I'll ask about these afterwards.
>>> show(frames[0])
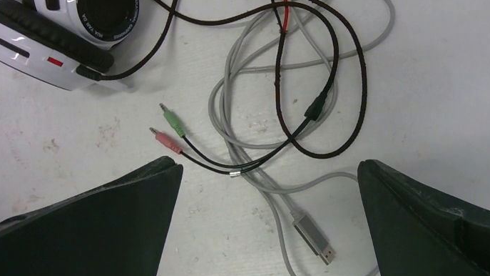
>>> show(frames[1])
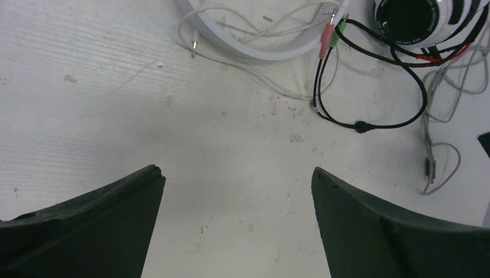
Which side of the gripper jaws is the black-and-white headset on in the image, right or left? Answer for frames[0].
left
